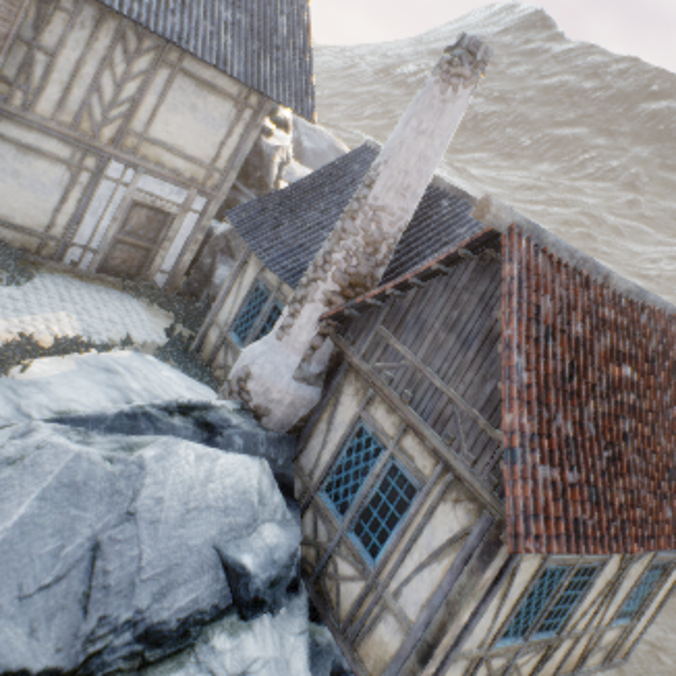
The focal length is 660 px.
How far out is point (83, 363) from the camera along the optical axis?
12077mm

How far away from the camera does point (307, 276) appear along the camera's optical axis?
417 inches

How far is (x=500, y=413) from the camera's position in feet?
25.9

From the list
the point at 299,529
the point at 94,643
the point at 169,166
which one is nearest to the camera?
the point at 94,643

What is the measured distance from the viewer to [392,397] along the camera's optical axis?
30.3ft

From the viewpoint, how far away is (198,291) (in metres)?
18.6

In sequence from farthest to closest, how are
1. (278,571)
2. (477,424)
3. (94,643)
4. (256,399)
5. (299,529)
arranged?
(256,399) > (299,529) > (278,571) > (477,424) > (94,643)

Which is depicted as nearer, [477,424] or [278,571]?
[477,424]

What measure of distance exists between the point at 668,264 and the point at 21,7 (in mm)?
67570

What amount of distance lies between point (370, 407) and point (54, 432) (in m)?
4.06

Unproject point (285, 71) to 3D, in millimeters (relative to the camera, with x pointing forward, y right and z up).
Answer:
(16276, -1288, 6730)

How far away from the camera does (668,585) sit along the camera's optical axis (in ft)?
38.5

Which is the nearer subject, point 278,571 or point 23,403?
point 278,571

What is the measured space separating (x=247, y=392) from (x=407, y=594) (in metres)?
3.88

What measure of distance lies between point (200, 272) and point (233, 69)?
5917 millimetres

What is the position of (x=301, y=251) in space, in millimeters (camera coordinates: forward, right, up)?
(13059, -666, 1742)

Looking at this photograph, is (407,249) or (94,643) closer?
(94,643)

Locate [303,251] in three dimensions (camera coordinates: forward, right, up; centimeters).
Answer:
(1307, -63, 174)

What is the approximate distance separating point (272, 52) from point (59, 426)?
11413mm

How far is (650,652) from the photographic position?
2717 centimetres

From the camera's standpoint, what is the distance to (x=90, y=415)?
8.81 m

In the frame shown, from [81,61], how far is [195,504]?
10186mm

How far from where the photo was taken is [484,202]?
7.74 metres
